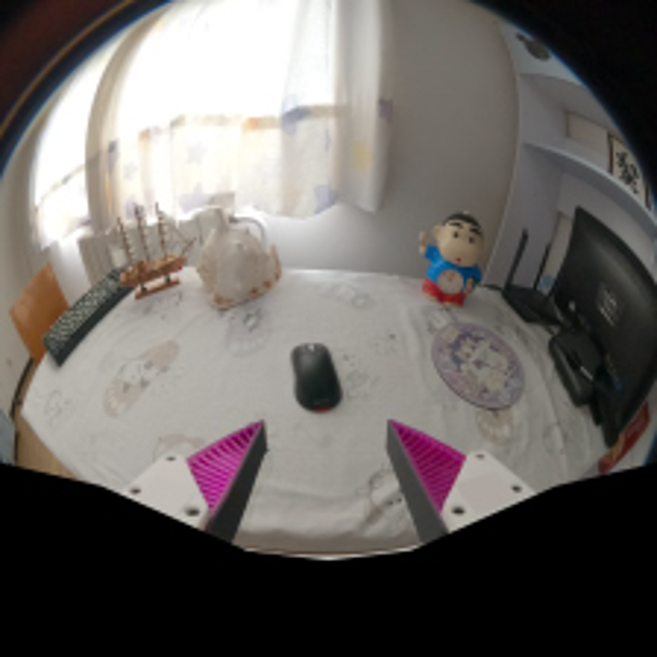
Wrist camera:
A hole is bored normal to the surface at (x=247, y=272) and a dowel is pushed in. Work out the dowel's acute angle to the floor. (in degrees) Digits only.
3
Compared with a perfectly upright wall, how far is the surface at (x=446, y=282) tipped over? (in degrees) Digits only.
0
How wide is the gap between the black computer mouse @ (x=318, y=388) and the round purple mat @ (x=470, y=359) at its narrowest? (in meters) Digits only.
0.189
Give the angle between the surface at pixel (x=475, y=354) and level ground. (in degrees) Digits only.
2
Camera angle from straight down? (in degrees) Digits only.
48
